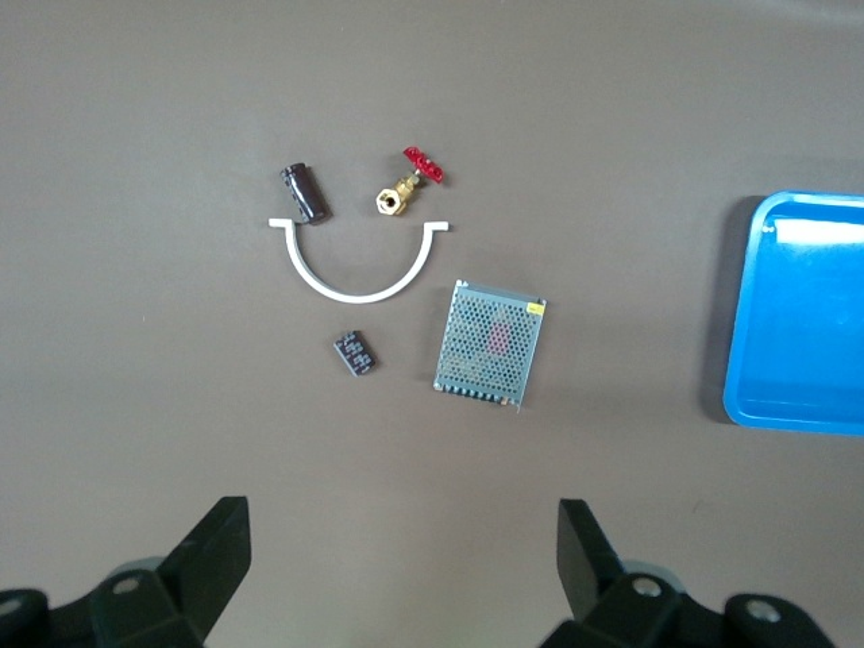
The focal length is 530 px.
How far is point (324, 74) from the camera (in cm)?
57.5
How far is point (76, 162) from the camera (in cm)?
59.3
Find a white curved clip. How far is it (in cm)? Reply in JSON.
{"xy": [436, 226], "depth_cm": 57.7}
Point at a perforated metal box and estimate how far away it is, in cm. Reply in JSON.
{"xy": [493, 324], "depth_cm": 57.7}
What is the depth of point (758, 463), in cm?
63.0
